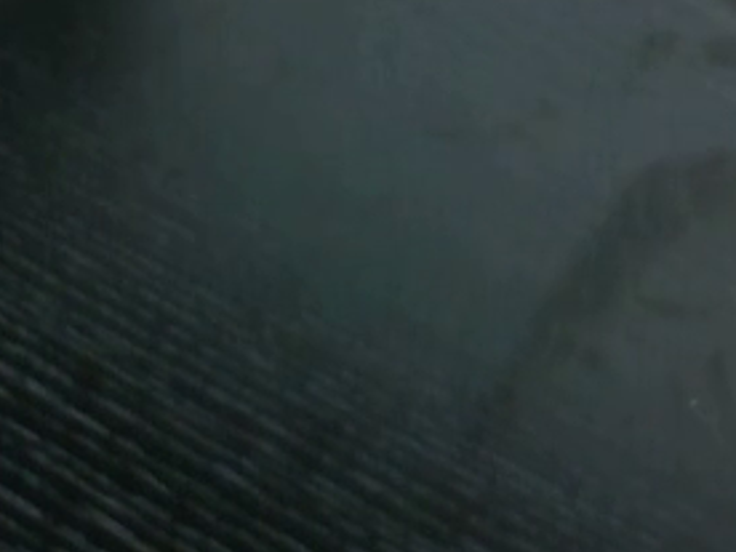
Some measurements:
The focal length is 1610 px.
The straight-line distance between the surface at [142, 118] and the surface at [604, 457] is 12.1 centimeters.
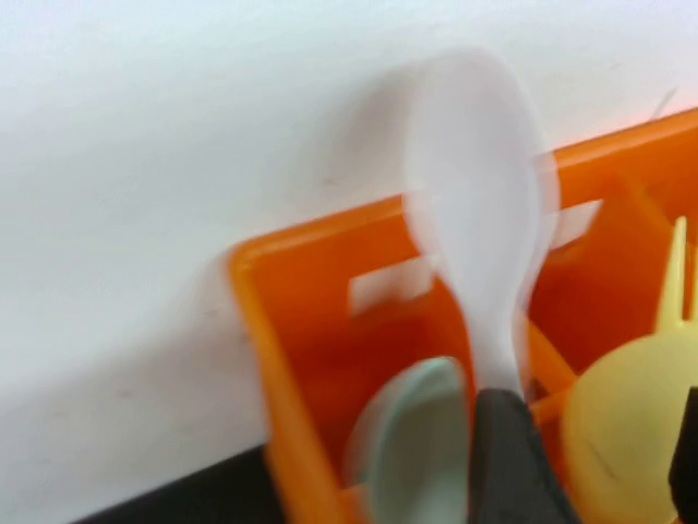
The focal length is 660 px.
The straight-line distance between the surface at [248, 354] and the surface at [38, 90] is 13.9 centimeters.
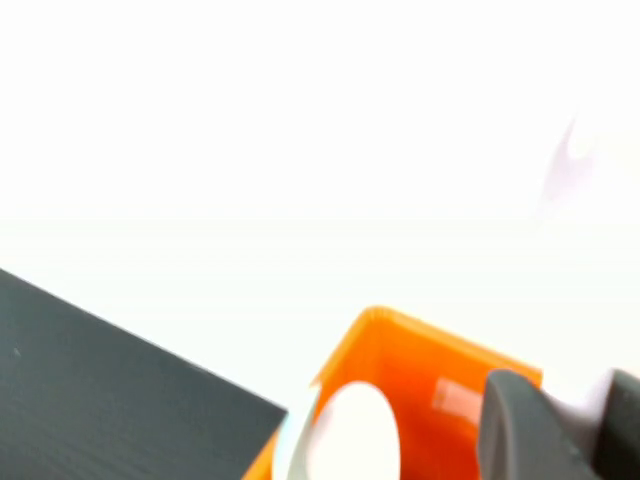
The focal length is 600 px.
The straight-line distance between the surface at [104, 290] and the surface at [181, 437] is 12.7 centimeters.
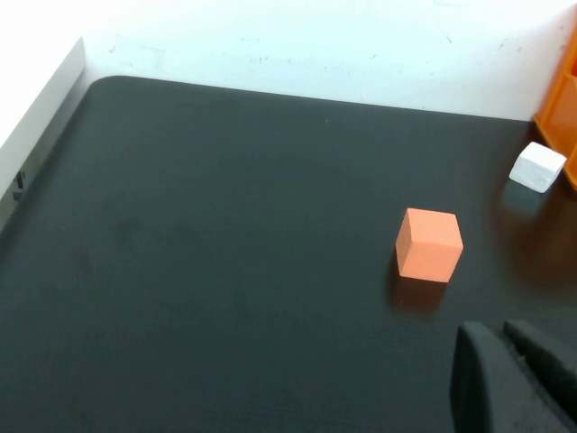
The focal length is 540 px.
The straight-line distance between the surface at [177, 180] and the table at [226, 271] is 11.6 centimeters.
